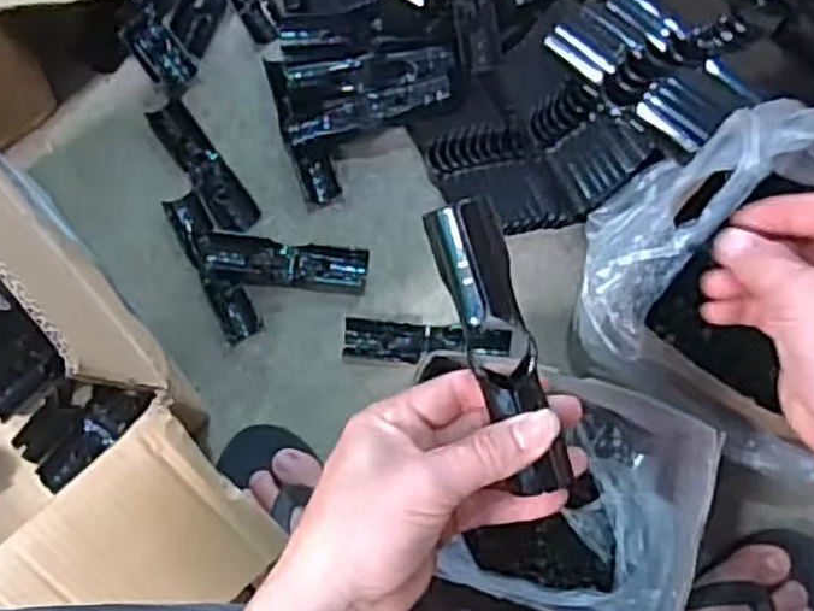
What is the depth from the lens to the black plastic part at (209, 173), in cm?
71.0
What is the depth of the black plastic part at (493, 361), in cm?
37.3
